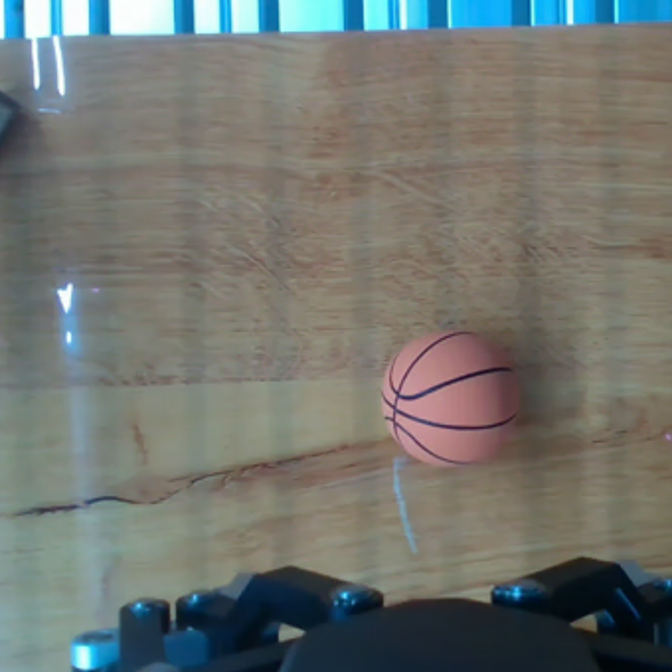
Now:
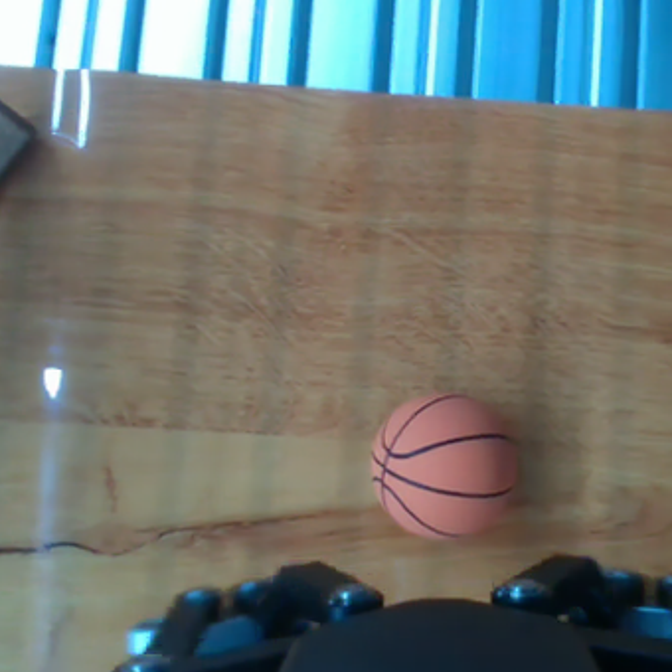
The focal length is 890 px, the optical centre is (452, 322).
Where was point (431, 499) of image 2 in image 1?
[440, 433]
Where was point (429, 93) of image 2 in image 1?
[404, 27]
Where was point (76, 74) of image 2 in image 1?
[48, 41]
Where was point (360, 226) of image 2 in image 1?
[348, 170]
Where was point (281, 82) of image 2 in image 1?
[254, 28]
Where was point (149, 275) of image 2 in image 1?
[148, 238]
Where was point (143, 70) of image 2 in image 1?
[115, 30]
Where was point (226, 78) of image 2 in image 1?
[198, 30]
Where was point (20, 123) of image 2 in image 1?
[2, 101]
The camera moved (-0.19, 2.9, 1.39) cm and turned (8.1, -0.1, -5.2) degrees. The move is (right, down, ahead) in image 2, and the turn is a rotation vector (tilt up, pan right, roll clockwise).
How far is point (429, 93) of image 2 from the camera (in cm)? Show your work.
Match in image 1: (404, 27)
Lens distortion: small
Without the rotation = (404, 27) rotated by (-8.1, 0.1, 5.2) degrees = (428, 158)
Parallax in y = 158 - 93 = 65 px
Pixels from centre = 158 - 322 = -164 px
Depth = (focal length * move down - pixels from centre * move ahead) / parallax = (890 * 2.9 - (-164) * 1.39) / 65 = (2581 - (-227.96)) / 65 = 2808.96 / 65 = 43.2 cm
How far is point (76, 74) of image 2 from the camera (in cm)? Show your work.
Match in image 1: (48, 41)
Lens distortion: small
Without the rotation = (48, 41) rotated by (-8.1, 0.1, 5.2) degrees = (85, 141)
Parallax in y = 141 - 74 = 67 px
Pixels from centre = 141 - 322 = -181 px
Depth = (focal length * move down - pixels from centre * move ahead) / parallax = (890 * 2.9 - (-181) * 1.39) / 67 = (2581 - (-251.59)) / 67 = 2832.59 / 67 = 42.3 cm
